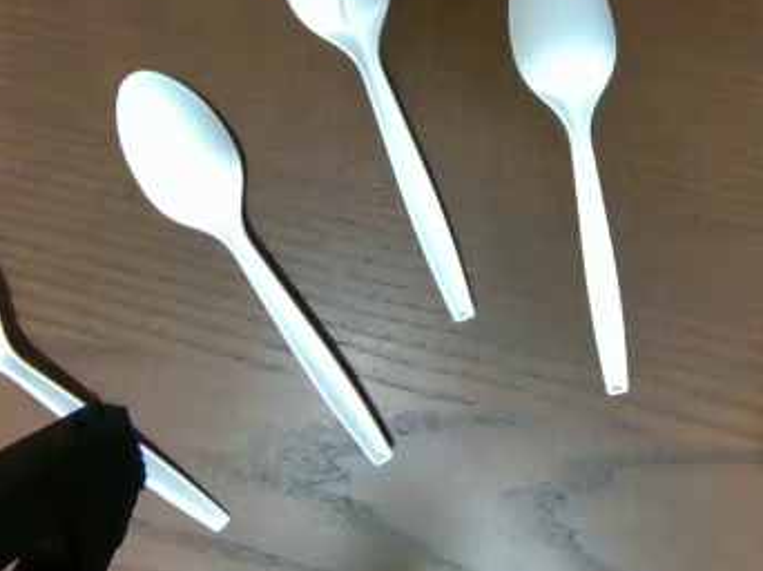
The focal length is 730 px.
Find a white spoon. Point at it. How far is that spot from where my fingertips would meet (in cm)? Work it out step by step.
Where the fingertips would meet: at (459, 445), depth ≈ 9.5 cm
White spoon: at (181, 152), depth ≈ 26.0 cm
Forward = object depth − fingertip depth = 26.0 − 9.5 = 16.5 cm
Right of the fingertips ≈ -10.1 cm
Down from the fingertips ≈ -4.7 cm
Straight-line distance = √(forward² + right² + down²) = √(16.5² + (-10.1)² + (-4.7)²) = 19.9 cm
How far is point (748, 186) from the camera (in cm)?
27.0
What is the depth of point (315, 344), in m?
0.270
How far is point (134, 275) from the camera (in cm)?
26.7
